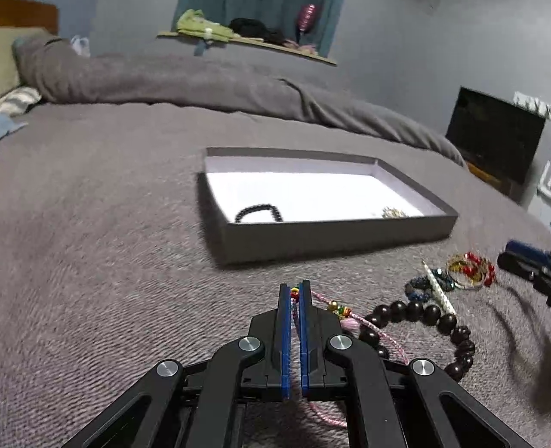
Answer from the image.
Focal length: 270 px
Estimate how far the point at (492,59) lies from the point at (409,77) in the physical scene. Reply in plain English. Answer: roughly 97.6 cm
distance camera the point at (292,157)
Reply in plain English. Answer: Around 37.7 cm.
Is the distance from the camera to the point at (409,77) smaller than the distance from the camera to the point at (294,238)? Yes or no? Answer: no
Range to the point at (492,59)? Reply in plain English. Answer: Maybe 117.6 cm.
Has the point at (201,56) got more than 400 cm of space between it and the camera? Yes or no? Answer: no
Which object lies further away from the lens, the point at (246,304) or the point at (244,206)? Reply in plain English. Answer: The point at (244,206) is further.
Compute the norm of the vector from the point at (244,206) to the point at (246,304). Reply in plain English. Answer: About 13.5 cm, straight-line.
